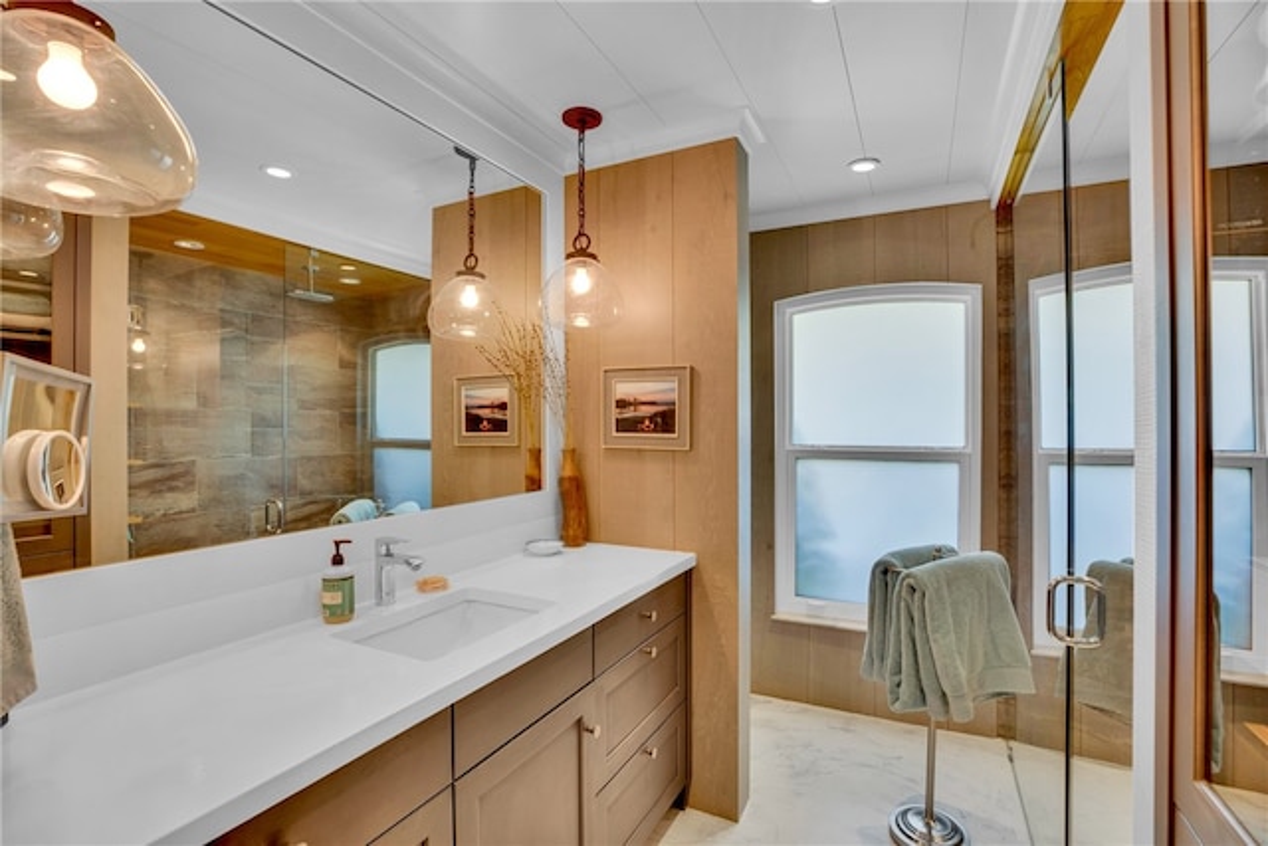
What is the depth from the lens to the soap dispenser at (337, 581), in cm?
143.4
